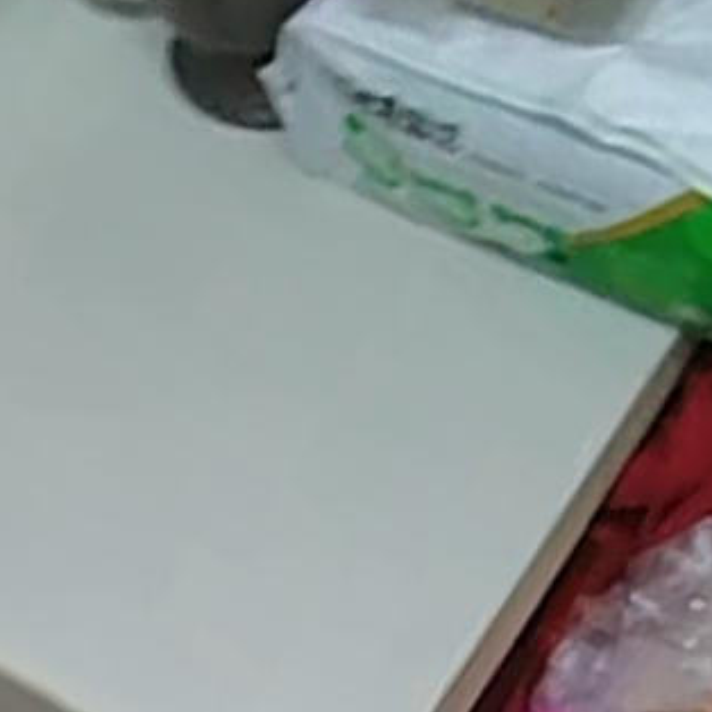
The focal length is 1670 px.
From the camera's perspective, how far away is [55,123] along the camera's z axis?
0.789 m

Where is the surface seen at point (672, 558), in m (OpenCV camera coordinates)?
(0.143, 0.092, 0.749)

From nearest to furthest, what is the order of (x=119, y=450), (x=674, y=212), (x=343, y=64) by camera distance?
(x=674, y=212), (x=343, y=64), (x=119, y=450)

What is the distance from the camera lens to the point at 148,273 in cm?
81.3

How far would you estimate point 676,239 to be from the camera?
0.637 metres

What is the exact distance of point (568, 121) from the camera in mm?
643

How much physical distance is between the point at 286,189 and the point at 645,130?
19.9 cm

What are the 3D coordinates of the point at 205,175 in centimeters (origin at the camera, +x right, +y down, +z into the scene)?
(-7.0, -8.4, 78.8)

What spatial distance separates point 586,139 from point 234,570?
34.3cm

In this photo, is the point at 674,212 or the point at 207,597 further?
the point at 207,597

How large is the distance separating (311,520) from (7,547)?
0.526 feet

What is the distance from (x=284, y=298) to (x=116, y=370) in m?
0.100

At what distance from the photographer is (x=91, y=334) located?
0.834 meters

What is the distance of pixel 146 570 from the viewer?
2.913 feet

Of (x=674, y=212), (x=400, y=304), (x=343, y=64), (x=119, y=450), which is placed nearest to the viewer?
(x=674, y=212)

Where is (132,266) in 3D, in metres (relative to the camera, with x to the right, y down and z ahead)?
(-0.106, -0.043, 0.812)

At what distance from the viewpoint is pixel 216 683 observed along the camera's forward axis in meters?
0.898

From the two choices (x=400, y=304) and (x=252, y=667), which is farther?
(x=252, y=667)

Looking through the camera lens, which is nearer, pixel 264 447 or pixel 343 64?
pixel 343 64

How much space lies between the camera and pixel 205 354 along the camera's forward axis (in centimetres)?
82.8

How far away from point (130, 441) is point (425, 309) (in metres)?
0.179

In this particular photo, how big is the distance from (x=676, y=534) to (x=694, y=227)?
187 millimetres

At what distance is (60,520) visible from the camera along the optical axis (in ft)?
2.899
